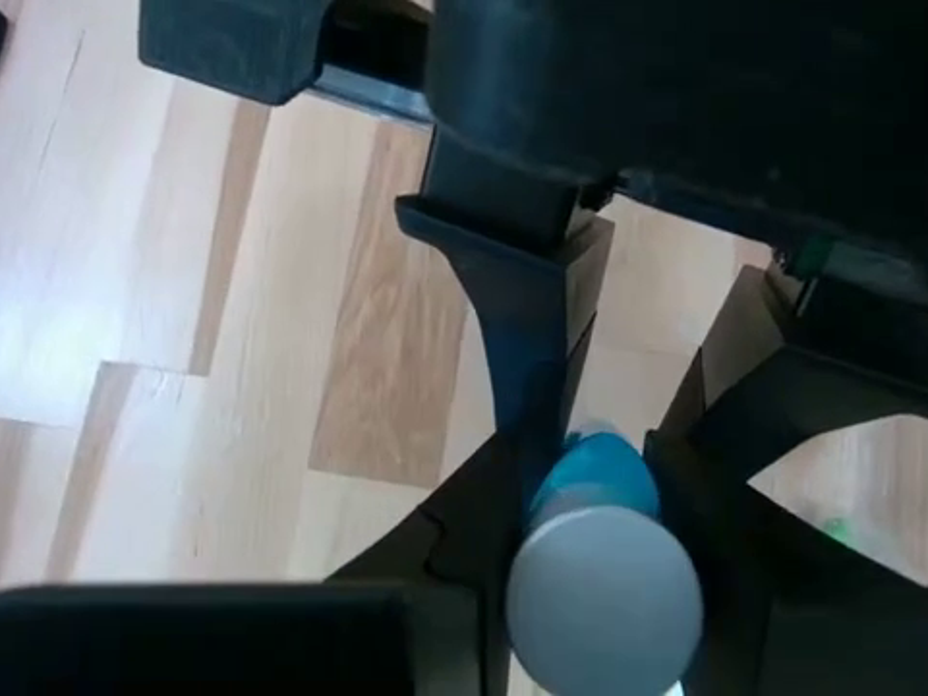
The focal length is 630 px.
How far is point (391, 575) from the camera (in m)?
0.06
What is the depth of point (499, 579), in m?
0.07
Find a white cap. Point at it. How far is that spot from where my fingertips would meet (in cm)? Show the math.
Where the fingertips would meet: pixel (583, 457), depth ≈ 10.9 cm
White cap: pixel (606, 592), depth ≈ 6.7 cm
Ahead = object depth − fingertip depth = 6.7 − 10.9 = -4.2 cm
Right of the fingertips ≈ -0.2 cm
Down from the fingertips ≈ 0.7 cm
Total distance = √(ahead² + right² + down²) = √((-4.2)² + (-0.2)² + 0.7²) = 4.3 cm
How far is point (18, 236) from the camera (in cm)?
24.0
